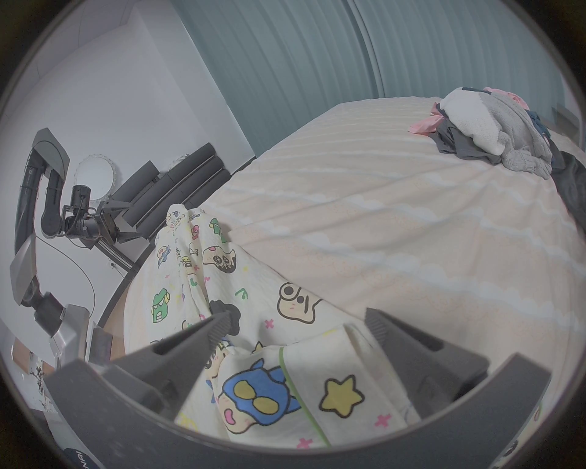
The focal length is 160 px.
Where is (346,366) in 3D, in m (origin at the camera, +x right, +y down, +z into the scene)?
(0.033, 0.080, 0.076)

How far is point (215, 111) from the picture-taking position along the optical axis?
56.39 inches

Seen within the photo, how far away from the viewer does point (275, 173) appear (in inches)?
13.85

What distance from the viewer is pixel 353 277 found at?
0.123 meters

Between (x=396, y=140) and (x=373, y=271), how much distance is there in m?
0.314

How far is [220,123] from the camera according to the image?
5.046 ft

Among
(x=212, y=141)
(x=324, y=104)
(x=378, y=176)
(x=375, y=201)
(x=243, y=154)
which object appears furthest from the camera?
(x=243, y=154)

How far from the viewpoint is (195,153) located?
144.6 centimetres

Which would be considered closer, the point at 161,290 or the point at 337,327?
the point at 337,327

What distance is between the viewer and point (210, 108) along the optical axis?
1.378 meters

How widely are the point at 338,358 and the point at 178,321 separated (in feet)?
0.529

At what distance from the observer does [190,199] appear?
4.917 ft

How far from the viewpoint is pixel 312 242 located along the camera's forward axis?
0.167 metres

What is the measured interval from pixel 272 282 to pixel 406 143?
13.78 inches

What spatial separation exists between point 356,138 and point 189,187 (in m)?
1.717

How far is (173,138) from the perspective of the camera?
1276 mm

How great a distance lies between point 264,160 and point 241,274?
425 millimetres

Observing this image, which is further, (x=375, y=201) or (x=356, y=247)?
(x=375, y=201)

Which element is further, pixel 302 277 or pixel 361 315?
pixel 302 277

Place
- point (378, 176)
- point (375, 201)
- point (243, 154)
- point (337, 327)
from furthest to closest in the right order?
point (243, 154) > point (378, 176) > point (375, 201) > point (337, 327)

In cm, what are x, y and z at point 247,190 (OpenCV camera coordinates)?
(-10.3, -10.3, 35.2)

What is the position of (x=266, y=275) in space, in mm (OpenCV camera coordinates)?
(-25, 41, 154)

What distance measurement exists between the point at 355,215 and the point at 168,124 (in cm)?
205.1
